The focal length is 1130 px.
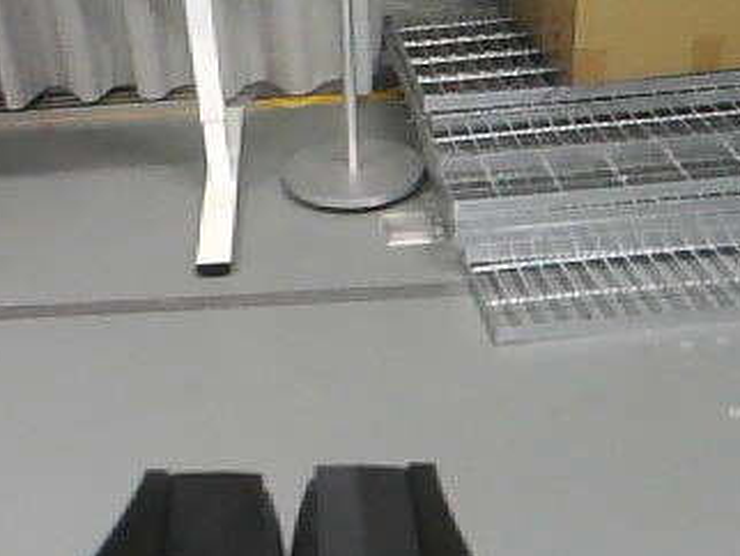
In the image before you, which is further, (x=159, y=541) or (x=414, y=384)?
(x=414, y=384)

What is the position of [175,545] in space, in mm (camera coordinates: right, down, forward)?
(-21, 29, 124)

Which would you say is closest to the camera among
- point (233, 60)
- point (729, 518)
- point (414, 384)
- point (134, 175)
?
point (729, 518)

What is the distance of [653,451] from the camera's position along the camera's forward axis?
4.876 feet

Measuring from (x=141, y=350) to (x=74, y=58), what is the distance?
940 mm

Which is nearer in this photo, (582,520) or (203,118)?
(582,520)

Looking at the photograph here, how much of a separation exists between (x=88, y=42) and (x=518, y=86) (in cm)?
95.8

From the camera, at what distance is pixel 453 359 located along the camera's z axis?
1666 millimetres

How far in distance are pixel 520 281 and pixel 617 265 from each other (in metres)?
0.16

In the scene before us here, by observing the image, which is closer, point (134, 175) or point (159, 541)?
point (159, 541)

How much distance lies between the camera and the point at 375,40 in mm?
2460

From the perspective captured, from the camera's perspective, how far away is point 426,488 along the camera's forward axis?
168 millimetres

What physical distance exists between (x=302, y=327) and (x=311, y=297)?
8.4 cm

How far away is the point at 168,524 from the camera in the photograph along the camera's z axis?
128 mm

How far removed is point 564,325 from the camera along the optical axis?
172.7cm

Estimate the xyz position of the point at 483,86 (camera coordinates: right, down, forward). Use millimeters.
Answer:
(199, -338, 2011)

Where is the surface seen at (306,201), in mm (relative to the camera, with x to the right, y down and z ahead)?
(-117, -142, 2074)

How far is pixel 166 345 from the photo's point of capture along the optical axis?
1718 mm

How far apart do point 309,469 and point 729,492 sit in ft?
1.67

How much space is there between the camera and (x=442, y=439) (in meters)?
1.51

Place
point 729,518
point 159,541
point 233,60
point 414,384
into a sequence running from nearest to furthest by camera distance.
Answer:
point 159,541 < point 729,518 < point 414,384 < point 233,60

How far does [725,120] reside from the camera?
1957 mm

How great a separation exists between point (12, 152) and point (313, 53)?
676mm
